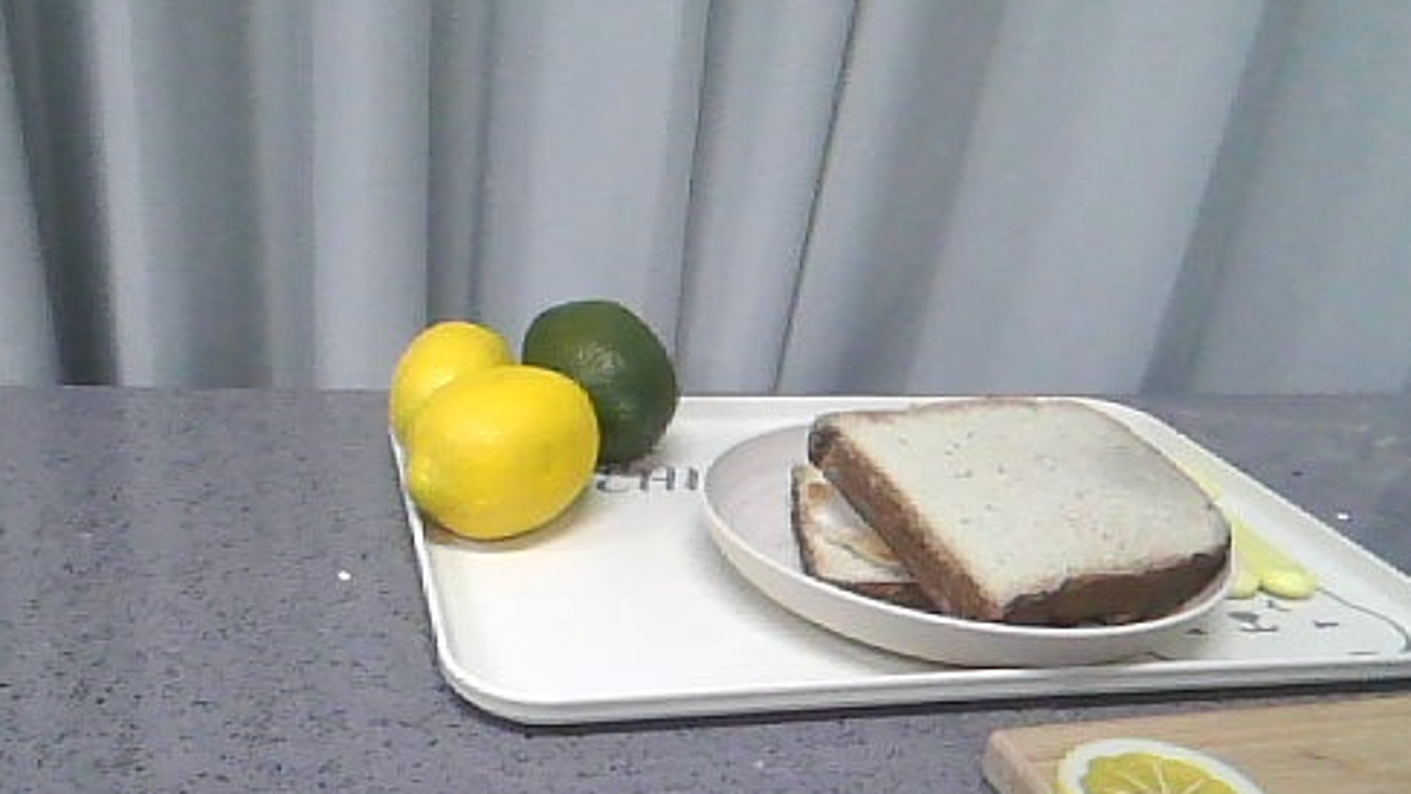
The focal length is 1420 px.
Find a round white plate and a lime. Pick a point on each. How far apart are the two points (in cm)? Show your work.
Round white plate: pixel (746, 485), depth ≈ 58.1 cm
Lime: pixel (592, 340), depth ≈ 59.1 cm
Difference across the image ≈ 8.8 cm
Depth difference = 59.1 − 58.1 = 1.0 cm
Distance = √(difference across the image² + depth difference²) = √(8.8² + 1.0²) = 8.9 cm
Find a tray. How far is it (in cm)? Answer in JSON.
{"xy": [604, 615], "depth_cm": 49.6}
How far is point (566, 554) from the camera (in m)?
0.538
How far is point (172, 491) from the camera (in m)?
0.566
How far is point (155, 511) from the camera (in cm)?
54.9
